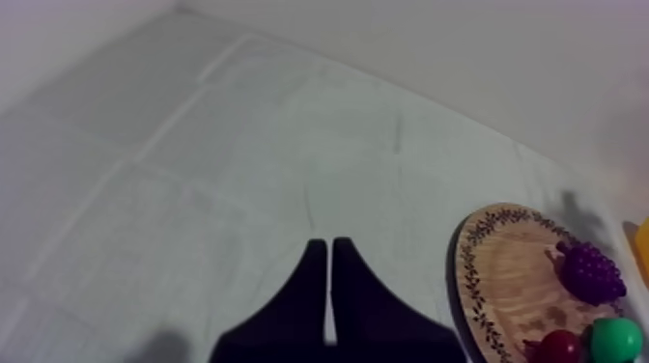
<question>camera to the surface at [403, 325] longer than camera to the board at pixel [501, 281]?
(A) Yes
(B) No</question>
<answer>B</answer>
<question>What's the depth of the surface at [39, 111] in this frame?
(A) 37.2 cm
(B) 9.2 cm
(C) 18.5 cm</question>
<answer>A</answer>
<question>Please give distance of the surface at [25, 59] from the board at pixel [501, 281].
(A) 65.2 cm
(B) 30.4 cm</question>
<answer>A</answer>
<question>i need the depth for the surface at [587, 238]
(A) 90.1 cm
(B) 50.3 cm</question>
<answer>B</answer>
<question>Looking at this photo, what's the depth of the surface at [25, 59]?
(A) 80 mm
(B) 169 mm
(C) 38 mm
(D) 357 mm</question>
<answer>D</answer>
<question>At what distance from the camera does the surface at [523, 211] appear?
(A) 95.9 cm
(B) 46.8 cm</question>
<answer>B</answer>
